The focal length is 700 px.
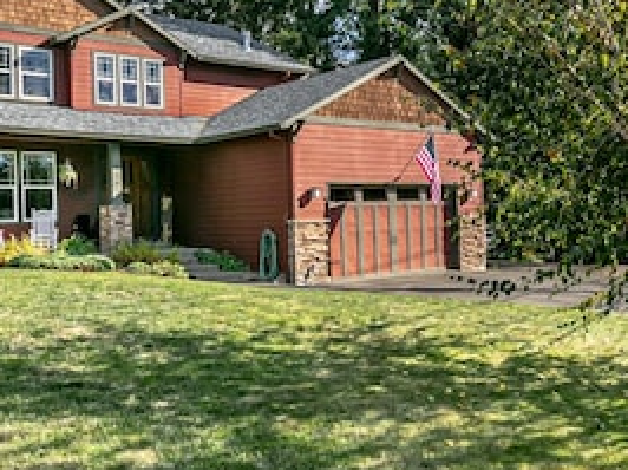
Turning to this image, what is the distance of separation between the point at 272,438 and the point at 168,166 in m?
15.5

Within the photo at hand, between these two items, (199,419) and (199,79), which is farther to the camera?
(199,79)

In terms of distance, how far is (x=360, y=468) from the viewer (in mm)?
4224

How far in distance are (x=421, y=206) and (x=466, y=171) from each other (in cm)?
1159

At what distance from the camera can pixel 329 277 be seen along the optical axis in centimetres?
1598

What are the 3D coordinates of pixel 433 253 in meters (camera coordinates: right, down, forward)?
(2.97, 0.45, 18.36)

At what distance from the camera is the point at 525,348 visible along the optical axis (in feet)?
26.0

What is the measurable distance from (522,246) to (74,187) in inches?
567

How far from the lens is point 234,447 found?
446 centimetres

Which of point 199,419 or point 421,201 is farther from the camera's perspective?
point 421,201

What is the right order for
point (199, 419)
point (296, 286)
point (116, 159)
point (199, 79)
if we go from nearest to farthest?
1. point (199, 419)
2. point (296, 286)
3. point (116, 159)
4. point (199, 79)

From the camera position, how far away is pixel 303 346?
25.1ft

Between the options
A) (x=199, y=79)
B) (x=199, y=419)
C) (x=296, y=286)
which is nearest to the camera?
(x=199, y=419)

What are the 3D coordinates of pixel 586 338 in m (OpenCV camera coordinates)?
(3.13, 1.19, 8.52)

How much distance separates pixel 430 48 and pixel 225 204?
38.7 feet

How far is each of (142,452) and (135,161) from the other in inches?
614

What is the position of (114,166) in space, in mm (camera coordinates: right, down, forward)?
(-4948, -1704, 16861)

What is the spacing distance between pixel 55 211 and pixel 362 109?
819 centimetres

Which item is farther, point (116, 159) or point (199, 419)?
point (116, 159)

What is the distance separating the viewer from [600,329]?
9.25m

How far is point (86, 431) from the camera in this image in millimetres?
4595

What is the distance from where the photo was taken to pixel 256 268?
1659 cm

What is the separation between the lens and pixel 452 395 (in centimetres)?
597
